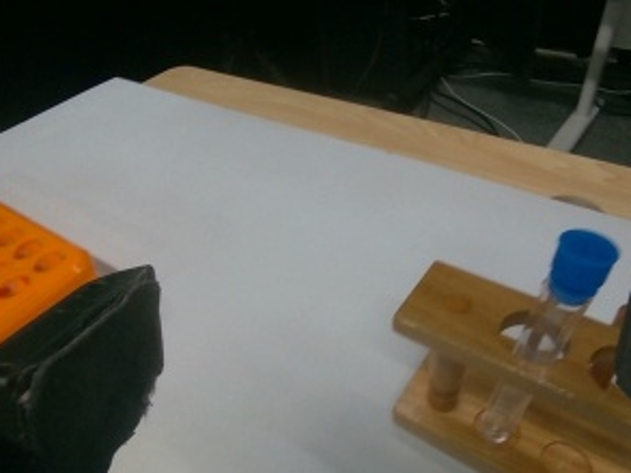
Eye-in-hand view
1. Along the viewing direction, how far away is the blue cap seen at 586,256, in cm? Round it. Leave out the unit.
13
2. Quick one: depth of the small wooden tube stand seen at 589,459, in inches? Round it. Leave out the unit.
8
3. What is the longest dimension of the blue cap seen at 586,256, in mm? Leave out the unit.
22
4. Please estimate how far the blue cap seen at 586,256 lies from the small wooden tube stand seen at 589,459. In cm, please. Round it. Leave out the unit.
11
